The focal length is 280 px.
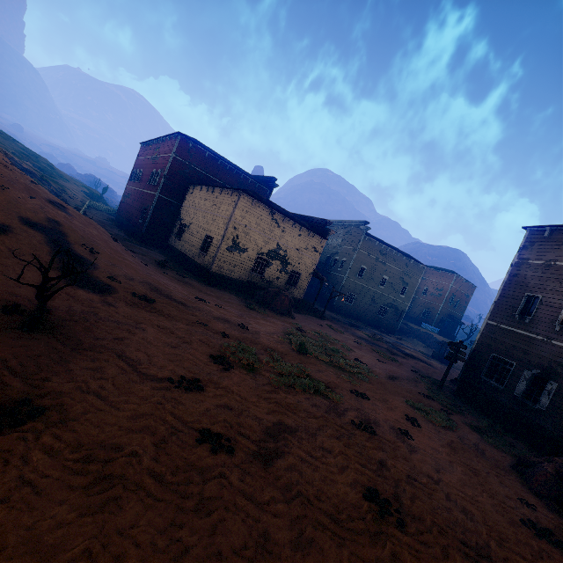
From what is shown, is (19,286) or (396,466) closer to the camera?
(396,466)

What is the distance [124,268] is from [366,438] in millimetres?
12060

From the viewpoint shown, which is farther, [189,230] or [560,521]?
[189,230]

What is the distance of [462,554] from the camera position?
4875 mm

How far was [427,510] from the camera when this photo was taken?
18.5ft

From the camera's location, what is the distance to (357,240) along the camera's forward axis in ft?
124

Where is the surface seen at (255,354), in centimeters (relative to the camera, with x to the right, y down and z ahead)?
(-95, 270, 1034)

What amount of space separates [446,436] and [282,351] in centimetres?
665

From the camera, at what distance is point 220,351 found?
9.38 metres

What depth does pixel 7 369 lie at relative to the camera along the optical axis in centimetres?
483

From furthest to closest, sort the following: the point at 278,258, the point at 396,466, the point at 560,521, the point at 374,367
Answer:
the point at 278,258, the point at 374,367, the point at 560,521, the point at 396,466

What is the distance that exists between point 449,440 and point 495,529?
162 inches

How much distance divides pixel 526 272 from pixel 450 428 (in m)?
11.0

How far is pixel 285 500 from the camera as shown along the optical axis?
4.54 m

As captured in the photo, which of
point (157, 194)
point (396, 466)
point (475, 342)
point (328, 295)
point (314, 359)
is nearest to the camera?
point (396, 466)

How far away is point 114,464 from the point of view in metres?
3.92

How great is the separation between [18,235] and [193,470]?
11281mm

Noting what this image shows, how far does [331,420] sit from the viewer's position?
25.4ft

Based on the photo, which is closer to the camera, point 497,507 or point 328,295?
point 497,507

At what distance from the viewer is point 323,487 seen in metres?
5.14

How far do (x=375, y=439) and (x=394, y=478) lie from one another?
1440mm

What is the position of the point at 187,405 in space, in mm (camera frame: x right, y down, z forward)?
(-1946, 2586, 5848)

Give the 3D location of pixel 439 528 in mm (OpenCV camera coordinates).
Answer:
(2945, 4602, 5250)
